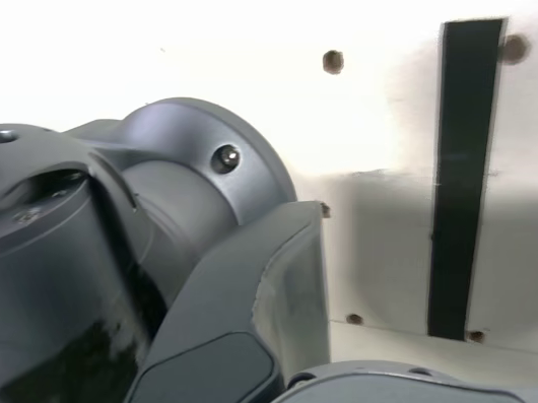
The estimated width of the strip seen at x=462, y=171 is 2.0 centimetres.
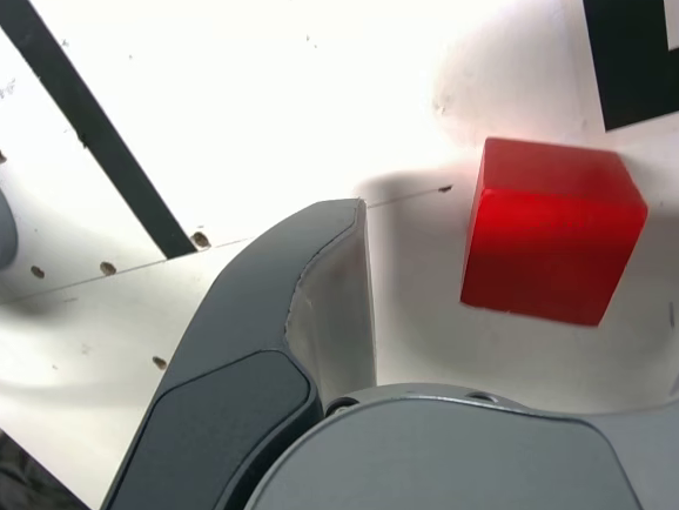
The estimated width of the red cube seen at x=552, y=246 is 4.0 centimetres.
